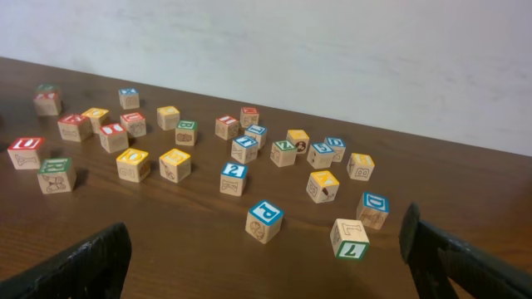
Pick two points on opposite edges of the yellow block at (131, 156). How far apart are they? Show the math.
True size ~ 3.0 cm
Edge pixels: (122, 154), (144, 159)
Apparent size = sqrt((144 - 122)**2 + (159 - 154)**2) = 23 px
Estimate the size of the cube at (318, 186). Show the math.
True size ~ 4.4 cm
Edge pixels: (306, 188), (338, 184)
Apparent size = sqrt((338 - 306)**2 + (188 - 184)**2) = 32 px
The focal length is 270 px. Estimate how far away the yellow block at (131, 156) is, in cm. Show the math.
Depth = focal length * true size / apparent size = 270 * 3.0 / 23 = 35.2 cm
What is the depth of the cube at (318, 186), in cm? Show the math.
Depth = focal length * true size / apparent size = 270 * 4.4 / 32 = 37.1 cm
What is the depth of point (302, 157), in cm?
46.5
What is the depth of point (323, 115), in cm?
62.5
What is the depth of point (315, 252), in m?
0.30
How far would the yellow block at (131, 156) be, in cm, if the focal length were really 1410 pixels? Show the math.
Depth = focal length * true size / apparent size = 1410 * 3.0 / 23 = 183.9 cm
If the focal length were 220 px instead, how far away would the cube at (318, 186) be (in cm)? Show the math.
Depth = focal length * true size / apparent size = 220 * 4.4 / 32 = 30.3 cm
